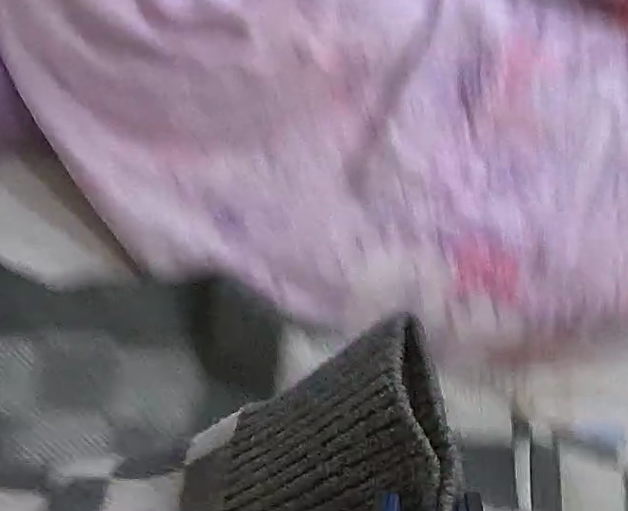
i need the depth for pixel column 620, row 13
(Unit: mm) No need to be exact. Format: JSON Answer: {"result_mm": 454}
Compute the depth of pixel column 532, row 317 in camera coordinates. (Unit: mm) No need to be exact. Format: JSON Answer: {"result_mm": 341}
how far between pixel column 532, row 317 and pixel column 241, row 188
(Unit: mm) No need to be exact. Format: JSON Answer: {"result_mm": 204}
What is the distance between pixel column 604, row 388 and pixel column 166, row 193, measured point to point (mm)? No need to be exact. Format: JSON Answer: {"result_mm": 333}
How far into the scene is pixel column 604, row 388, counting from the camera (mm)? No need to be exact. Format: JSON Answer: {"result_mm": 370}
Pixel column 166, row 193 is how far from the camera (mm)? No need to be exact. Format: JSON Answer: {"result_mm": 369}
